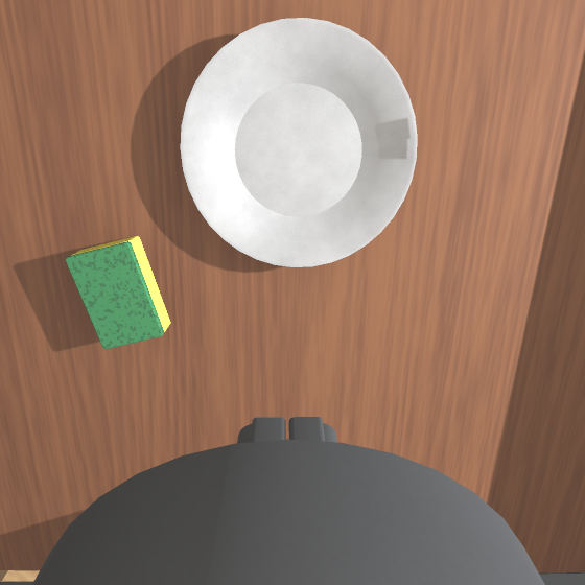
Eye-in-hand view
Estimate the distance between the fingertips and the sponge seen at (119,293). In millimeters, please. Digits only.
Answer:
281
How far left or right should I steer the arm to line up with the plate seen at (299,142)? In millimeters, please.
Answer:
11 right
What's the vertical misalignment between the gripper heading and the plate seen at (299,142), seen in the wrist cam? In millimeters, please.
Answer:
69 up
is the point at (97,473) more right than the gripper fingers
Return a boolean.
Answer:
false
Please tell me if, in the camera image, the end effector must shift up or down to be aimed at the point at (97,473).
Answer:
down
